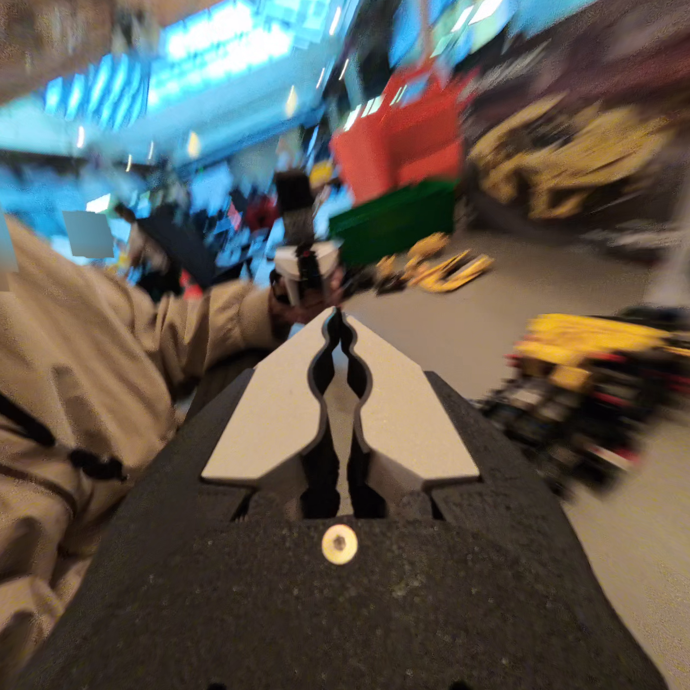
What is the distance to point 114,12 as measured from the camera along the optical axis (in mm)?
3338

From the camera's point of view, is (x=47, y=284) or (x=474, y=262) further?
(x=474, y=262)

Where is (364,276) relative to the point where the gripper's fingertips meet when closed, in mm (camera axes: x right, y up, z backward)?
(40, 122, -423)

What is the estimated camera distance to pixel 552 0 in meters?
3.501

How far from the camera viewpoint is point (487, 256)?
0.502 meters

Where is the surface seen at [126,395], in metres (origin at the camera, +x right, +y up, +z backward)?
(-0.271, -0.063, -0.360)

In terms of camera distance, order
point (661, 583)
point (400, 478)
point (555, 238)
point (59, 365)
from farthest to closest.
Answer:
point (555, 238) > point (59, 365) > point (661, 583) > point (400, 478)

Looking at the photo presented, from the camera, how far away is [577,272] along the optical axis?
37.9 cm

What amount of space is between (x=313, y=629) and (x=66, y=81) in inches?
239.15

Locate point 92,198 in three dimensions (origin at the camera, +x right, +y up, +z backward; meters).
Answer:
(-4.114, 2.381, -4.718)

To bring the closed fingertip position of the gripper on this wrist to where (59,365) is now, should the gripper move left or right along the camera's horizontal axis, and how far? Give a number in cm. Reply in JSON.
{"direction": "left", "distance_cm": 29.3}

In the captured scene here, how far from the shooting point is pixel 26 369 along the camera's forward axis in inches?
10.97

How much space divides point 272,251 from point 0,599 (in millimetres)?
371

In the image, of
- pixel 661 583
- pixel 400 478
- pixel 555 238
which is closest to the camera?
pixel 400 478

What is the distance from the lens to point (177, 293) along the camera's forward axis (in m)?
3.137

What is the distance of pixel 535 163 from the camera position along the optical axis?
0.434 metres

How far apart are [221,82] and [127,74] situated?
1.234 meters

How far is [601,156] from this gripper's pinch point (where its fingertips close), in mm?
430

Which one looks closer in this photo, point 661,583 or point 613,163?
point 661,583

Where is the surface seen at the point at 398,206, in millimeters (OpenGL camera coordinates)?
(111, 287, -599)

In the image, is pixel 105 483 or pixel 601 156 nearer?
pixel 105 483

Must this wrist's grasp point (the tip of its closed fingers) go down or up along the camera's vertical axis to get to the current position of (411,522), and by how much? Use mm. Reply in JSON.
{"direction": "down", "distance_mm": 47}

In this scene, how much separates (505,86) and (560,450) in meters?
0.530

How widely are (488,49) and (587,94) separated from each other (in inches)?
41.55

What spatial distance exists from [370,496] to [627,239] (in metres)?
0.436

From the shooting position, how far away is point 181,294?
3.122 m

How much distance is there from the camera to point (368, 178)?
85.4cm
